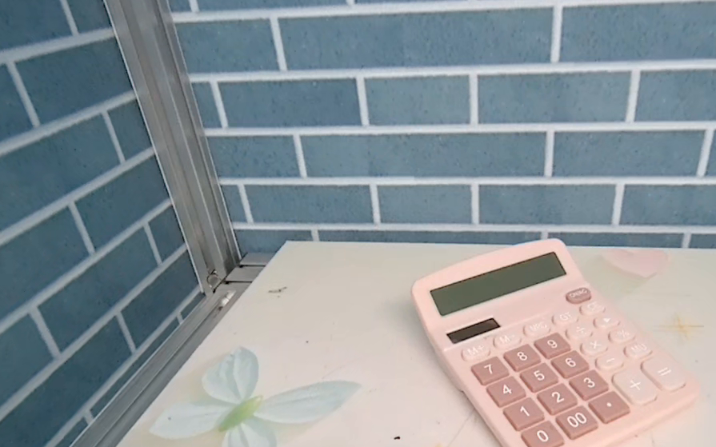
Input: Tell me if the spot at pixel <346, 33> is farther away than the spot at pixel <614, 381>. True or false?
Output: True.
Input: What depth does the camera see the spot at pixel <581, 62> at?
Output: 41.6 cm.
Input: How far is the spot at pixel <41, 389> from me, looking through this camera?
Output: 37.4 cm.
